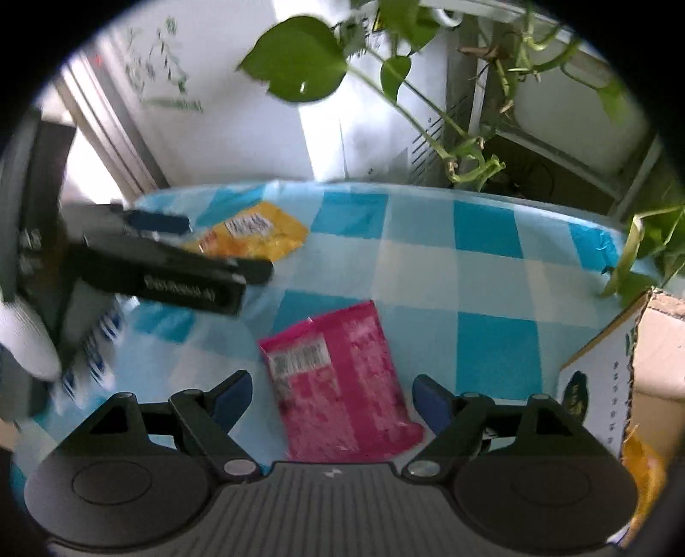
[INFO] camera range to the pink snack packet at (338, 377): 6 inches
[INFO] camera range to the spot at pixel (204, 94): 10 inches
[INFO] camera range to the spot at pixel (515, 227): 9 inches
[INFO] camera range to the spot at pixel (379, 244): 9 inches
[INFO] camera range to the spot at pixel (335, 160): 11 inches
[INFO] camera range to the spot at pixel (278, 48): 5 inches
